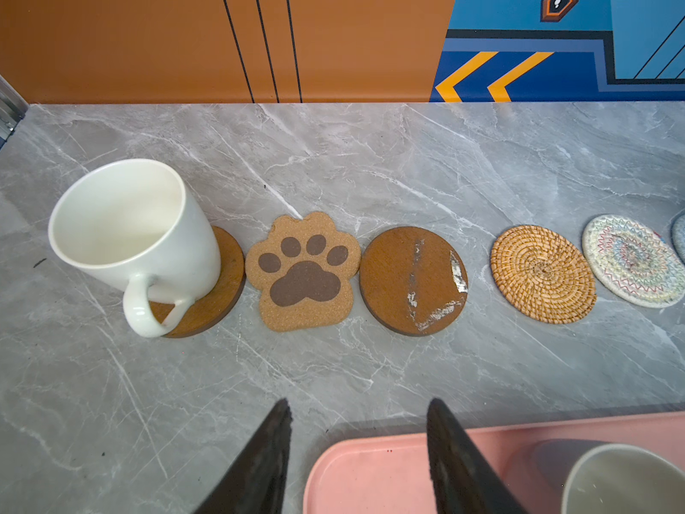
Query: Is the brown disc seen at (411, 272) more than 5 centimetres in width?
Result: Yep.
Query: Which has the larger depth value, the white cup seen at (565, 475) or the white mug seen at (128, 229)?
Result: The white mug.
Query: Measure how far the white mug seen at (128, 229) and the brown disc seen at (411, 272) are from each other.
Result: 24.9 centimetres.
